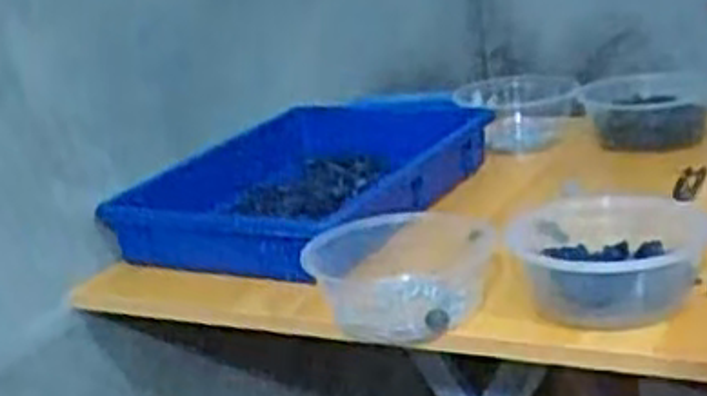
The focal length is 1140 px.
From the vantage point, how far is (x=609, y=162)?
3.409 ft

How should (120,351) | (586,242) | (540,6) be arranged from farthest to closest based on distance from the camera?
(540,6), (120,351), (586,242)

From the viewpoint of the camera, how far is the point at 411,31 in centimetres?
132.8

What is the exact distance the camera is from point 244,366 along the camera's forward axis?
1162 millimetres

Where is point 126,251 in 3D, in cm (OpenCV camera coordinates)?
(-18.6, 4.4, 92.5)

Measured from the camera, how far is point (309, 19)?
48.88 inches

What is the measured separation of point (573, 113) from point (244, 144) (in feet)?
1.012

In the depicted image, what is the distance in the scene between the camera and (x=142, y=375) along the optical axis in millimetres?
994

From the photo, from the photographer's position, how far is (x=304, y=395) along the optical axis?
1.217 meters

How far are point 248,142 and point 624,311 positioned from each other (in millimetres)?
365

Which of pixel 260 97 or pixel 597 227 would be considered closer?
pixel 597 227

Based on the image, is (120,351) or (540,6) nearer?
(120,351)

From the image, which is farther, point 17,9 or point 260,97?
point 260,97

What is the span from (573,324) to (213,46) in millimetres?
638

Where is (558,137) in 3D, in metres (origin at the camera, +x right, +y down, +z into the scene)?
(0.188, -0.055, 1.053)

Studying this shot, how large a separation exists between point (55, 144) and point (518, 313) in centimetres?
37.5

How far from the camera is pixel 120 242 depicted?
3.016 feet

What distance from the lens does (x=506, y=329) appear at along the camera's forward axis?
0.765m

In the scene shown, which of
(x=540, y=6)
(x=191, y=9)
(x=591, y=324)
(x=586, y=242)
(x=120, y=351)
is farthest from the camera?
(x=540, y=6)

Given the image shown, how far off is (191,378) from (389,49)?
0.483 metres

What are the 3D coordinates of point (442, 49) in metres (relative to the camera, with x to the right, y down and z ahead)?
(0.107, -0.178, 1.383)

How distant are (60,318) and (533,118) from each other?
461mm

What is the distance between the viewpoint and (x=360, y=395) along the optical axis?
1.283 meters
